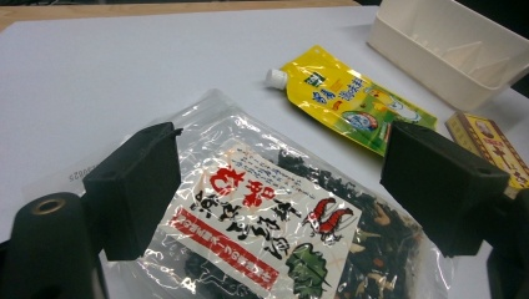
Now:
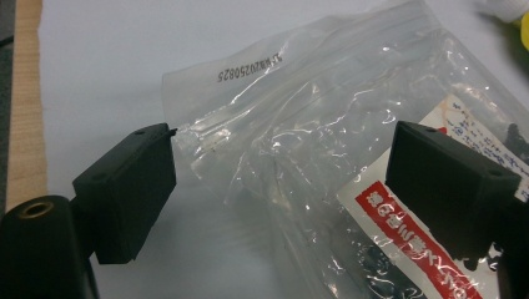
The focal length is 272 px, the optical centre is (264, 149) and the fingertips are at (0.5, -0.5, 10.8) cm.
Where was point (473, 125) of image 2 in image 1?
[251, 157]
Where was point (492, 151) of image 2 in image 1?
[264, 169]
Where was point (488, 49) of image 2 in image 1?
[274, 107]
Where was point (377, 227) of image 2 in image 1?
[179, 231]
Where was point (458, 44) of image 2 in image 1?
[243, 113]
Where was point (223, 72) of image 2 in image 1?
[73, 175]
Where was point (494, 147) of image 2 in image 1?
[266, 166]
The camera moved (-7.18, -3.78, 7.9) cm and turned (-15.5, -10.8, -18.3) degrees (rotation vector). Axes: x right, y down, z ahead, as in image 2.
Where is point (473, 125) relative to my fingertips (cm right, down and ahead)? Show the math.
In image 1: (251, 157)
Lens distortion: small
With the camera's turn undone = (251, 157) rotated by (15.5, 10.8, 18.3) degrees = (312, 87)
Shift in x = 312 - 473 = -161 px
Pixels from centre = 312 - 264 = 48 px
Depth = (focal length * move right - pixels from centre * move ahead) / shift = (272 * (-7.18) - 48 * 7.9) / (-161) = (-1952.96 - 379.2) / (-161) = -2332.16 / (-161) = 14.5 cm
Right of the camera ≈ 11.3 cm
Down from the camera ≈ -1.3 cm
From the fingertips = (right, down, depth) - fingertips = (11.3, -1.3, 14.5) - (0.5, -0.5, 10.8) = (10.8, -0.8, 3.7) cm
Is that point where the fingertips would close? no
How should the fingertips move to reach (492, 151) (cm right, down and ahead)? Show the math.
In image 1: (264, 169)
Lens distortion: small
With the camera's turn undone = (264, 169) rotated by (15.5, 10.8, 18.3) degrees = (321, 103)
Shift in x = 321 - 492 = -171 px
Pixels from centre = 321 - 264 = 57 px
Depth = (focal length * move right - pixels from centre * move ahead) / shift = (272 * (-7.18) - 57 * 7.9) / (-171) = (-1952.96 - 450.3) / (-171) = -2403.26 / (-171) = 14.1 cm
Right of the camera ≈ 12.0 cm
Down from the camera ≈ 0.1 cm
From the fingertips = (right, down, depth) - fingertips = (12.0, 0.1, 14.1) - (0.5, -0.5, 10.8) = (11.5, 0.6, 3.3) cm
Is that point where the fingertips would close? no
